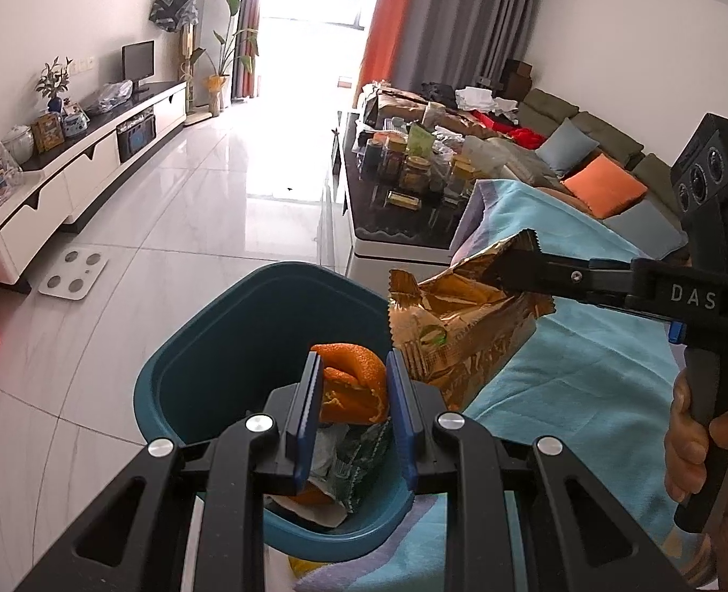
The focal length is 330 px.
> Is the spot at pixel (542,133) or is the spot at pixel (526,175) the farther one from the camera?
The spot at pixel (542,133)
> depth of the spot at pixel (542,134)
In feet, please. Roughly is fine.
Approx. 7 ft
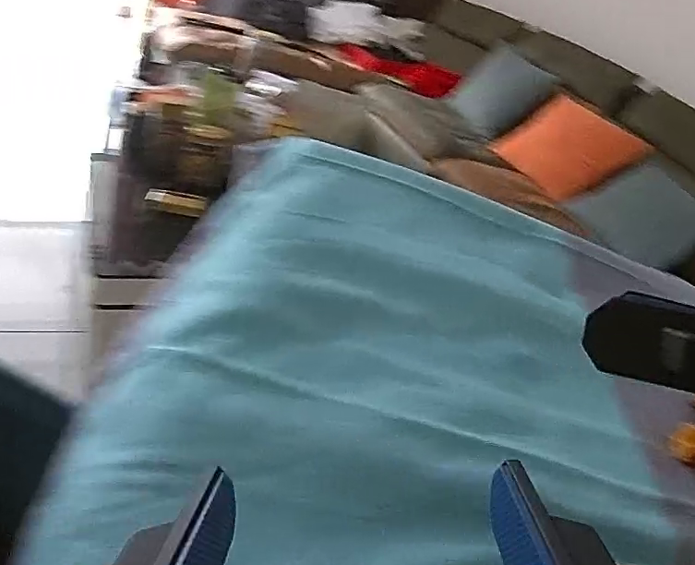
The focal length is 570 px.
> Is the spot at pixel (46,341) or is the spot at pixel (535,75) the farther one from the camera?
The spot at pixel (535,75)
